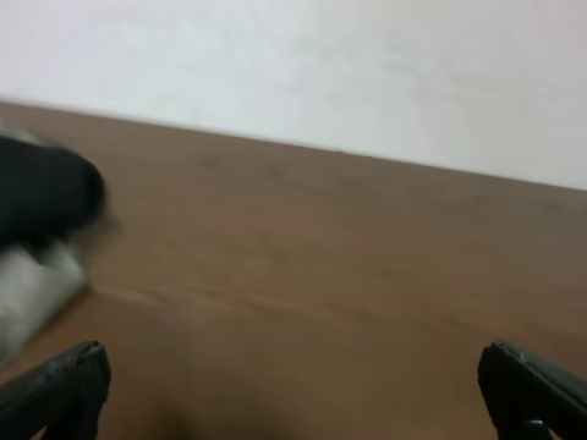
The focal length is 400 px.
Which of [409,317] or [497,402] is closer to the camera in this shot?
[497,402]

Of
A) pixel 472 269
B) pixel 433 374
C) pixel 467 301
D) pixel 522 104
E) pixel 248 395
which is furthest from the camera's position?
pixel 522 104

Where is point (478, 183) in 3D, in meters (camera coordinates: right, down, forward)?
(0.299, -0.058, 0.636)

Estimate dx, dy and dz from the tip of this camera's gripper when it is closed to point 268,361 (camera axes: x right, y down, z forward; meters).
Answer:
(-0.018, 0.068, 0.192)

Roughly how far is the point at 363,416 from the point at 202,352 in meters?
0.12

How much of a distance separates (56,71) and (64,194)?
366mm

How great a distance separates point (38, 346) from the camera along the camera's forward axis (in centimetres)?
26.1

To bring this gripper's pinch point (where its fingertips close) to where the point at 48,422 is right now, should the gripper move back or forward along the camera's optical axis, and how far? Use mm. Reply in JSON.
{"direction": "back", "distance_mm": 22}

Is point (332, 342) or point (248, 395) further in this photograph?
point (332, 342)

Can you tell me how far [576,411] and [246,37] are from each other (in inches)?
21.74

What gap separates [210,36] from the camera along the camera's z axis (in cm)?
52.7

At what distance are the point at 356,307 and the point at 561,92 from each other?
0.51 m

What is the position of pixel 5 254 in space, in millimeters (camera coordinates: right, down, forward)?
(-176, 21, 241)

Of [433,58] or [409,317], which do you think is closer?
[409,317]

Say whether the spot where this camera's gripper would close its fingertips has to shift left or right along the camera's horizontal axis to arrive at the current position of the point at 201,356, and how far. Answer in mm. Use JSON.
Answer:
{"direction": "left", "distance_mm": 65}

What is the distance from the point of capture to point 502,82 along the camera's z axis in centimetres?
58.5

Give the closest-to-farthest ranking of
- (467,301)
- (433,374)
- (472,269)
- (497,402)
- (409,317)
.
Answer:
(497,402), (433,374), (409,317), (467,301), (472,269)

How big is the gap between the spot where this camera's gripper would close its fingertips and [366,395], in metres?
0.21

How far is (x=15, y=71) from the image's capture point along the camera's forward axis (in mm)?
542

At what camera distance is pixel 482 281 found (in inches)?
16.41

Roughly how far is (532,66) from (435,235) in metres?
0.32

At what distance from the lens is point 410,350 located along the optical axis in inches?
12.64

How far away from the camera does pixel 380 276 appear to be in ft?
1.28

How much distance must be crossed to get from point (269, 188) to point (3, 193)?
11.46 inches

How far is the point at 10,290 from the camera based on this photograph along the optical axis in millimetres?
236

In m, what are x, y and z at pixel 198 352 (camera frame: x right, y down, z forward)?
(-0.067, 0.094, 0.281)

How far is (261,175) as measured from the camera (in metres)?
0.52
